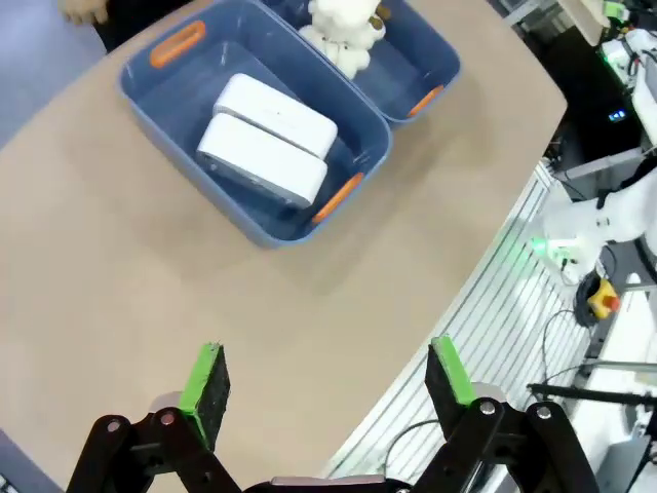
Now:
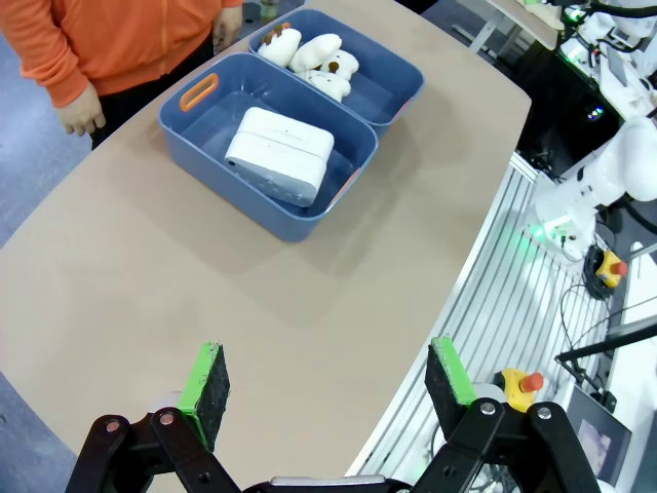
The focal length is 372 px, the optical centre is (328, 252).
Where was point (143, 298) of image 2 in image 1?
[89, 297]
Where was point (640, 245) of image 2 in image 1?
[637, 279]
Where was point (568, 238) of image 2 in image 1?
[569, 261]
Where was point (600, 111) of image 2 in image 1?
[622, 114]
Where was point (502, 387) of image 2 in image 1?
hidden
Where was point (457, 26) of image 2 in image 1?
out of view
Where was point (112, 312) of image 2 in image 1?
[55, 310]
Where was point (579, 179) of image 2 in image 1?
[599, 207]
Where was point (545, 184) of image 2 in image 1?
[559, 197]
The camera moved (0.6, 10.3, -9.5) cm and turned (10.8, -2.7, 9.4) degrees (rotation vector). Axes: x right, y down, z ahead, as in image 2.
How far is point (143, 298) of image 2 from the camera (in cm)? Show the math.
Match in image 1: (89, 297)
Lens distortion: too large to triangulate
Depth ≈ 45.4 cm
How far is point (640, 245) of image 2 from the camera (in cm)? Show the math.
Match in image 1: (637, 279)
Lens distortion: too large to triangulate
Depth ≈ 90.7 cm
